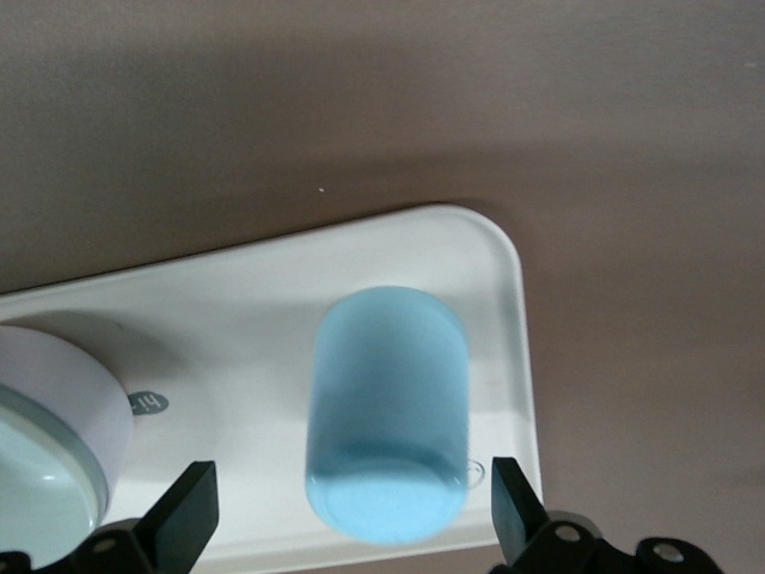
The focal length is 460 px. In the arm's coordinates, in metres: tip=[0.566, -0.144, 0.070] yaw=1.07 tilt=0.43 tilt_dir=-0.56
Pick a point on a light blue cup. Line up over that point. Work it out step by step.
Light blue cup: at (389, 413)
Where the gripper would land: (357, 467)
Gap right in the picture ≈ 0.012 m
Gap up in the picture ≈ 0.025 m
Picture right, in the arm's axes = (cos(yaw), sin(yaw)) = (cos(1.07), sin(1.07)) = (0.480, 0.877)
Picture up, in the arm's axes = (-sin(yaw), cos(yaw)) = (-0.877, 0.480)
Move = gap right · picture right + gap up · picture up = 0.012 · (0.480, 0.877) + 0.025 · (-0.877, 0.480) = (-0.016, 0.023) m
New position = tip + move = (0.566, -0.144) + (-0.016, 0.023) = (0.550, -0.121) m
Distance to move = √((-0.016)² + 0.023²) = 0.028 m
Lined up before moving (within 0.02 m)? 0.028 ≥ 0.02, so no
